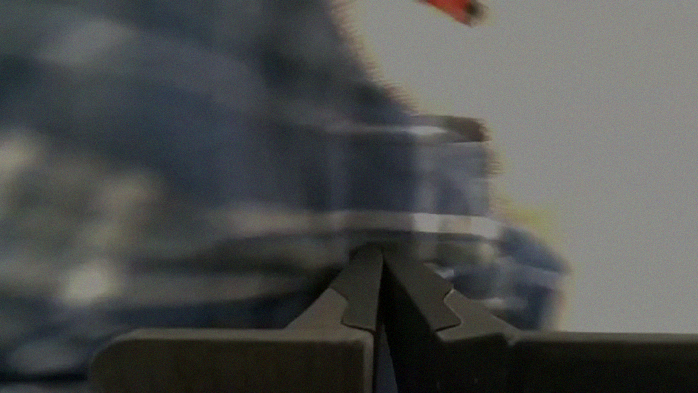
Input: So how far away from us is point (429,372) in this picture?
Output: 2.4 inches.
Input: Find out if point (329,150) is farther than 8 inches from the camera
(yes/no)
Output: No.
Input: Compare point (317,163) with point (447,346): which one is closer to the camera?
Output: Point (447,346).
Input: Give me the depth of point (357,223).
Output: 4.1 inches.
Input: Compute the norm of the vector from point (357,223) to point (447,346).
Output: 2.2 inches.
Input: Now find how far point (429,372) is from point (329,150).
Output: 2.6 inches.
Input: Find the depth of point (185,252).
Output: 3.5 inches.
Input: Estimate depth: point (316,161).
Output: 4.1 inches.
